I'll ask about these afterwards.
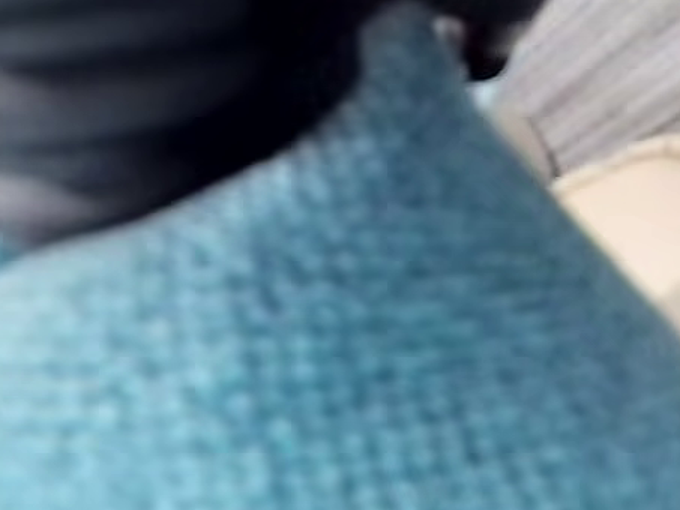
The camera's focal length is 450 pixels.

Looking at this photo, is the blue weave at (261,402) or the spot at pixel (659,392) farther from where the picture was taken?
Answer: Farther: the spot at pixel (659,392)
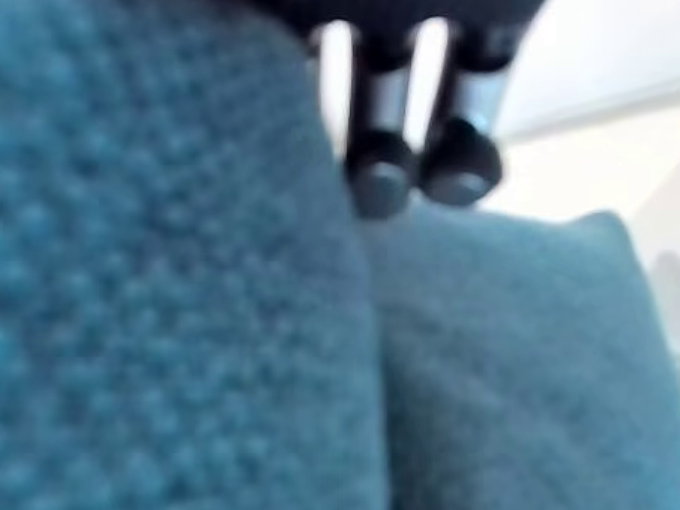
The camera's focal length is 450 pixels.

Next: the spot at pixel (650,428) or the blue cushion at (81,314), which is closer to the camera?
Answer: Should be the blue cushion at (81,314).
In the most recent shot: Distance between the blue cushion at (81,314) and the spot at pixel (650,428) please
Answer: Around 11.2 cm, point to point.
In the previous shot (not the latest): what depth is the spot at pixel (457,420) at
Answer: It's about 7.0 cm away.
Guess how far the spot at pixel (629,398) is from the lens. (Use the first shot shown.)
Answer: That's 7.6 cm.
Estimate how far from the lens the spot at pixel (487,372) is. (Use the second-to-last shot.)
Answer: 7.2 cm from the camera.
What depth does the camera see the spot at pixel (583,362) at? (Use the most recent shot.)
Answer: The camera is 10.5 cm from the spot at pixel (583,362).
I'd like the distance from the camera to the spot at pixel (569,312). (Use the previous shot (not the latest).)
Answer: 7.1 cm from the camera.
